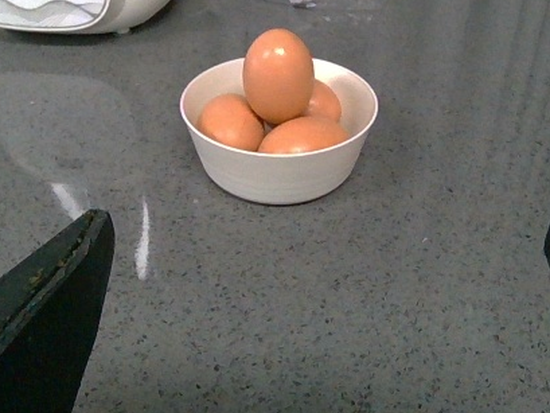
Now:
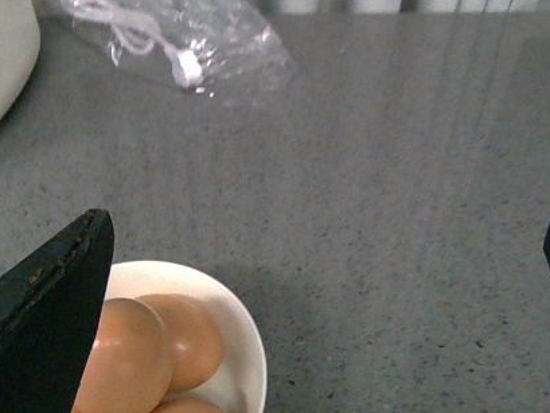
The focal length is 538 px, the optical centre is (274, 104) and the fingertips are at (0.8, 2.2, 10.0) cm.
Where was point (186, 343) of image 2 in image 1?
[317, 101]
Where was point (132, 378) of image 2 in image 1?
[289, 78]
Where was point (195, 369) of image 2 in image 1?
[323, 113]
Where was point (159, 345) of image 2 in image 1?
[306, 66]
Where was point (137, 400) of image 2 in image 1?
[289, 93]
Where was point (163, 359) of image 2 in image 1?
[308, 77]
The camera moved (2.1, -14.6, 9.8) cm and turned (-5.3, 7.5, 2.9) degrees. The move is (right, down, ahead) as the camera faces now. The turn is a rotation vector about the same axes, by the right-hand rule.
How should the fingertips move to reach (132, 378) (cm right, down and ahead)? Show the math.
In image 1: (289, 78)
Lens distortion: small
Without the rotation = (289, 78) rotated by (5.3, -7.5, -2.9) degrees = (216, 28)
Parallax in y = 28 - 378 = -350 px
Pixels from centre = 28 - 104 = -76 px
Depth = (focal length * move down - pixels from centre * move ahead) / parallax = (538 * (-14.6) - (-76) * 9.8) / (-350) = (-7854.8 - (-744.8)) / (-350) = -7110 / (-350) = 20.3 cm
Right of the camera ~ -5.4 cm
Down from the camera ~ 10.5 cm
Offset = (right, down, depth) - fingertips = (-5.4, 10.5, 20.3) - (0.8, 2.2, 10.0) = (-6.2, 8.3, 10.3) cm
Is that point where the fingertips would close? no
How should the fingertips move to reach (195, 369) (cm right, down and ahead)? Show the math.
In image 1: (323, 113)
Lens distortion: small
Without the rotation = (323, 113) rotated by (5.3, -7.5, -2.9) degrees = (252, 62)
Parallax in y = 62 - 369 = -307 px
Pixels from centre = 62 - 104 = -42 px
Depth = (focal length * move down - pixels from centre * move ahead) / parallax = (538 * (-14.6) - (-42) * 9.8) / (-307) = (-7854.8 - (-411.6)) / (-307) = -7443.2 / (-307) = 24.2 cm
Right of the camera = (x - centre x) * depth / focal length = (195 - 274) * 24.2 / 538 = -3.6 cm
Down from the camera = (y - centre y) * depth / focal length = (369 - 104) * 24.2 / 538 = 11.9 cm
Offset = (right, down, depth) - fingertips = (-3.6, 11.9, 24.2) - (0.8, 2.2, 10.0) = (-4.4, 9.7, 14.2) cm
Is that point where the fingertips would close? no
